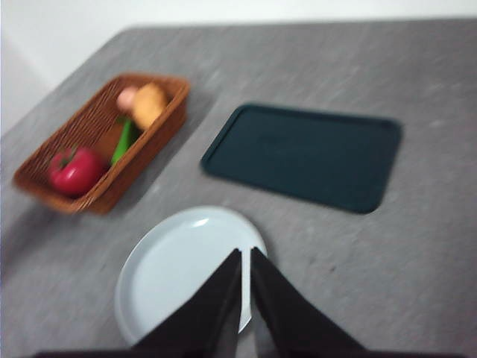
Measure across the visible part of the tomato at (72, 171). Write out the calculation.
True span ≈ 7.8 cm
Edge pixels: (55, 189), (93, 151)
Apparent span = sqrt((93 - 55)^2 + (189 - 151)^2) = 54 px
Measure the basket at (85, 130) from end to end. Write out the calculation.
True span ≈ 28.7 cm
Edge pixels: (48, 205), (176, 76)
Apparent span = sqrt((176 - 48)^2 + (205 - 76)^2) = 182 px
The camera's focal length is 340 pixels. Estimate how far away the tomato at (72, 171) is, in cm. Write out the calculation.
Distance from the camera = focal length * true span / apparent span = 340 * 7.8 / 54 = 49.1 cm
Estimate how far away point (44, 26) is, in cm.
101.9
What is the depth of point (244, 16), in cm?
76.7
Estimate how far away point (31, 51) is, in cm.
108.2
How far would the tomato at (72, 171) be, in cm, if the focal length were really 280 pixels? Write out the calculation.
Distance from the camera = focal length * true span / apparent span = 280 * 7.8 / 54 = 40.4 cm
